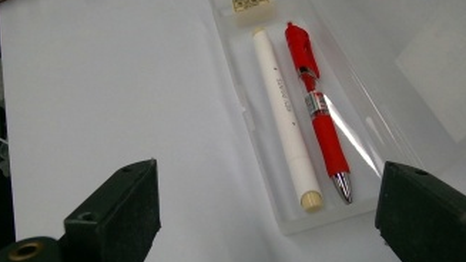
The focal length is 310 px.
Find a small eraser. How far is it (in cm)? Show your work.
Location: (254, 7)
Endpoints: (235, 13), (272, 4)
Size in pixels = √((272 − 235)² + (13 − 4)²) = 38 px
Actual size ≈ 3.0 cm
Distance from the camera = focal length × actual size / size in pixels = 310 × 3.0 / 38 = 24.5 cm
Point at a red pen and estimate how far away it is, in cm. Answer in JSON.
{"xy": [297, 37], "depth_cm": 22.1}
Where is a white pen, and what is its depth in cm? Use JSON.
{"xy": [304, 178], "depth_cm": 16.4}
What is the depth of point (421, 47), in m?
0.14
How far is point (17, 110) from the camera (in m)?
0.26
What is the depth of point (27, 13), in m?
0.34
